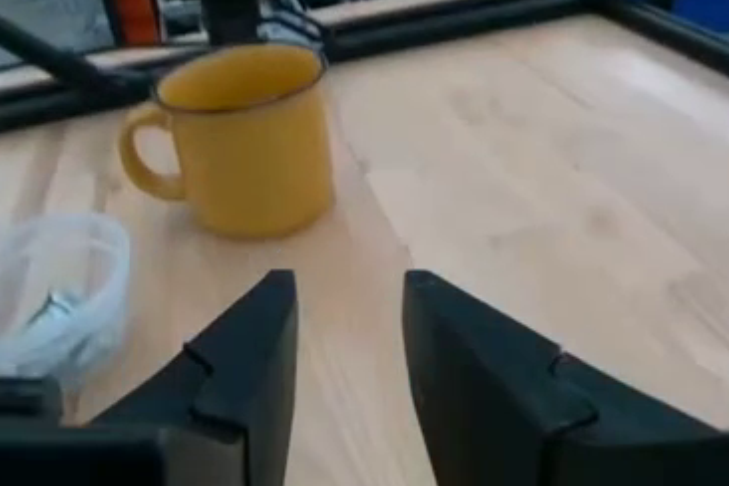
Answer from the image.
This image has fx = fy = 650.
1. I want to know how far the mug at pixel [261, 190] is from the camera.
About 0.387m from the camera.
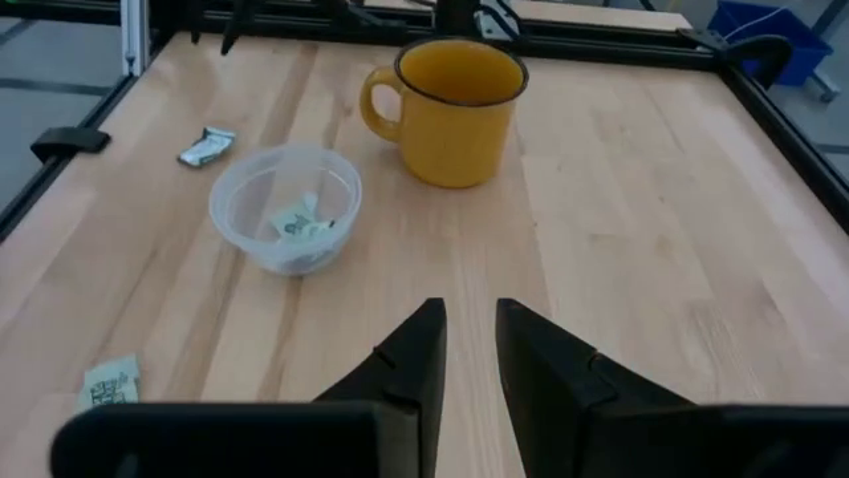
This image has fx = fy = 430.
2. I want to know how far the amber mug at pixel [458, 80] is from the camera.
About 0.401m from the camera.
